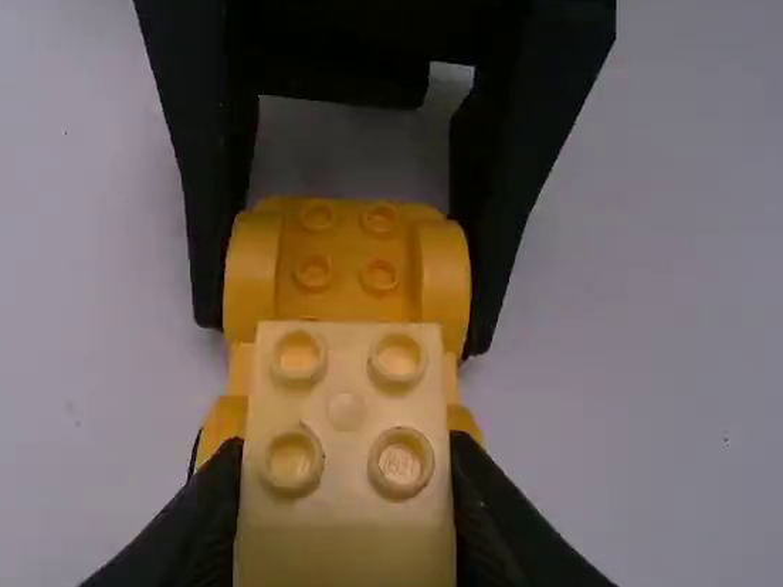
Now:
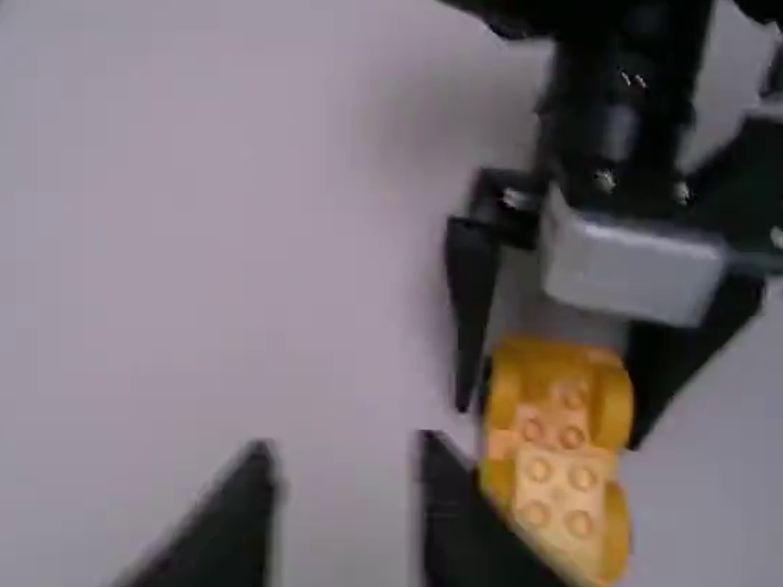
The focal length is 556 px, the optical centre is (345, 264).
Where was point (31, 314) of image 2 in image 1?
out of view
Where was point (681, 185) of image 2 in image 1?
moved
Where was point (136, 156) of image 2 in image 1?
out of view
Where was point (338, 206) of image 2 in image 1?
[13, 68]
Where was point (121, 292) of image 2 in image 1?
out of view
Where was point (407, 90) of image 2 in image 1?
out of view
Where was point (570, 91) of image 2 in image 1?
moved
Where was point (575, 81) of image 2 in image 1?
moved
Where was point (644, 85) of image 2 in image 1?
out of view
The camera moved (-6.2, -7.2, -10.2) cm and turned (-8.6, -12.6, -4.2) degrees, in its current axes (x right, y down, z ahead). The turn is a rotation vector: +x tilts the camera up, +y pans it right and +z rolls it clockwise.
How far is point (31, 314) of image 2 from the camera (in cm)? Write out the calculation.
In image 1: out of view, so can't triangulate
Depth by eye ≈ 29.7 cm
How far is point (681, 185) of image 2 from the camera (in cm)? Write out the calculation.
In image 1: it moved, so can't triangulate
Depth by eye ≈ 14.7 cm
